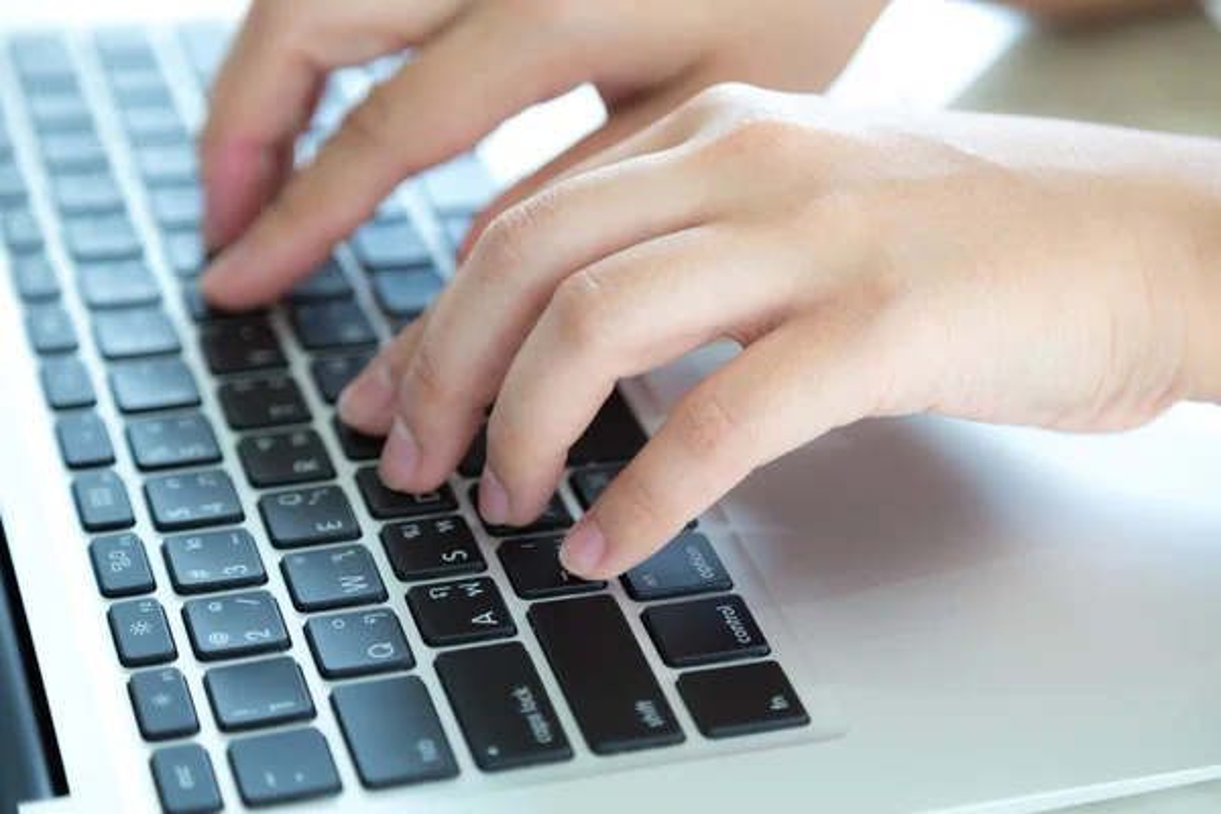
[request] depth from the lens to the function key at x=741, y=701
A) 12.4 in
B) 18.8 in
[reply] A
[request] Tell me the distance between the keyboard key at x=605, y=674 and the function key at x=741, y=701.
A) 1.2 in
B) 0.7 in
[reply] B
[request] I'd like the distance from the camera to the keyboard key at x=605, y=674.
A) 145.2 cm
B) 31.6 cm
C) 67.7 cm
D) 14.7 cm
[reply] B
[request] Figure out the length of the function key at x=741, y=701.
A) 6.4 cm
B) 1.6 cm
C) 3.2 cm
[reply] B
